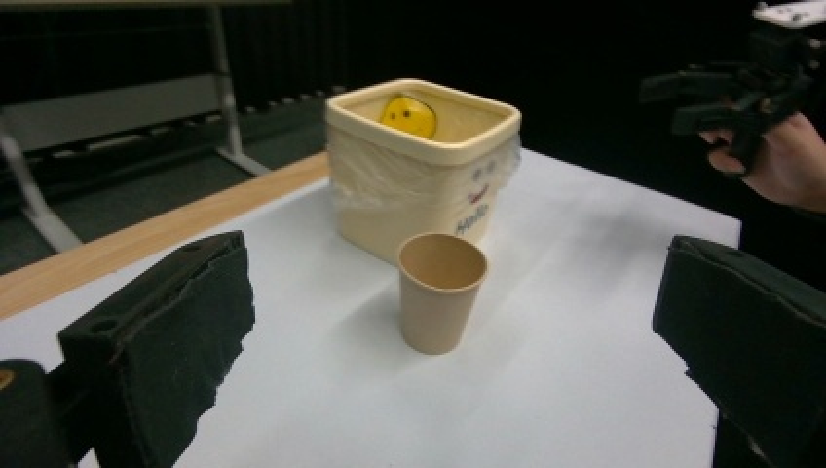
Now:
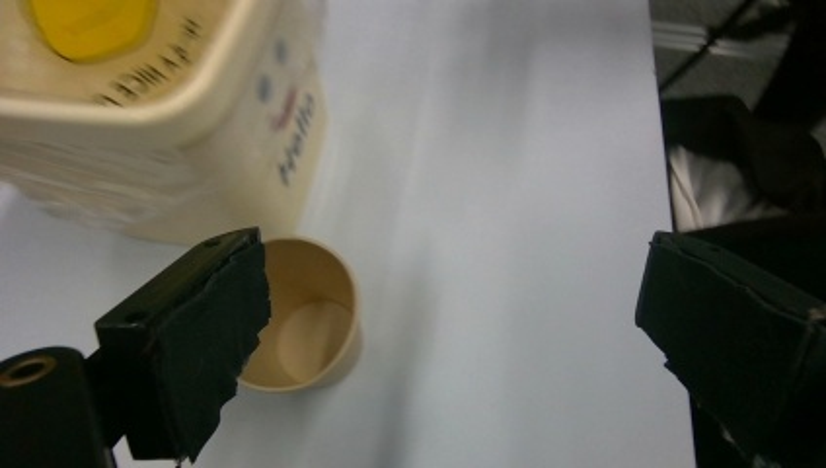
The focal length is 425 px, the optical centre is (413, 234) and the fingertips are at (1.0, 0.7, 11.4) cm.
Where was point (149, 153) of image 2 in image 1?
[421, 163]
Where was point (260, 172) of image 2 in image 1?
[452, 212]
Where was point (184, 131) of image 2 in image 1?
[444, 158]
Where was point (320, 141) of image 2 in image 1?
[480, 235]
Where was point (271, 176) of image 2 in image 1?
[454, 220]
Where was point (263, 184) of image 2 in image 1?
[450, 220]
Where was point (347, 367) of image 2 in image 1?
[444, 349]
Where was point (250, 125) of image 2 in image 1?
[464, 182]
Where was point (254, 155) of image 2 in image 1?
[457, 199]
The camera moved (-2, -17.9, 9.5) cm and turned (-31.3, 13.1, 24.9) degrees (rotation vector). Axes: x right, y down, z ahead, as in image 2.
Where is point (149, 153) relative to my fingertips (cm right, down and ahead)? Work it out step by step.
Match in image 1: (421, 163)
Lens distortion: small
Without the rotation = (421, 163) rotated by (31.3, -13.1, -24.9) degrees = (206, -102)
Shift in y = -102 − 153 = -255 px
Pixels from centre = -102 − 234 = -336 px
Depth = (focal length × move down − pixels from centre × move ahead) / shift = (425 × (-17.9) − (-336) × 9.5) / (-255) = (-7607.5 − (-3192)) / (-255) = -4415.5 / (-255) = 17.3 cm
Right of the camera ≈ -10.9 cm
Down from the camera ≈ -3.4 cm
From the fingertips = (right, down, depth) − fingertips = (-10.9, -3.4, 17.3) − (1.0, 0.7, 11.4) = (-11.9, -4.1, 5.9) cm
Between the fingers? no
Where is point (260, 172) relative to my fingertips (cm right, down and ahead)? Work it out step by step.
Match in image 1: (452, 212)
Lens distortion: small
Without the rotation = (452, 212) rotated by (31.3, -13.1, -24.9) degrees = (278, -44)
Shift in y = -44 − 172 = -216 px
Pixels from centre = -44 − 234 = -278 px
Depth = (focal length × move down − pixels from centre × move ahead) / shift = (425 × (-17.9) − (-278) × 9.5) / (-216) = (-7607.5 − (-2641)) / (-216) = -4966.5 / (-216) = 23.0 cm
Right of the camera = (x − centre x) × depth / focal length = (260 − 413) × 23.0 / 425 = -8.3 cm
Down from the camera = (y − centre y) × depth / focal length = (172 − 234) × 23.0 / 425 = -3.4 cm
From the fingertips = (right, down, depth) − fingertips = (-8.3, -3.4, 23.0) − (1.0, 0.7, 11.4) = (-9.3, -4.1, 11.6) cm
Between the fingers? no
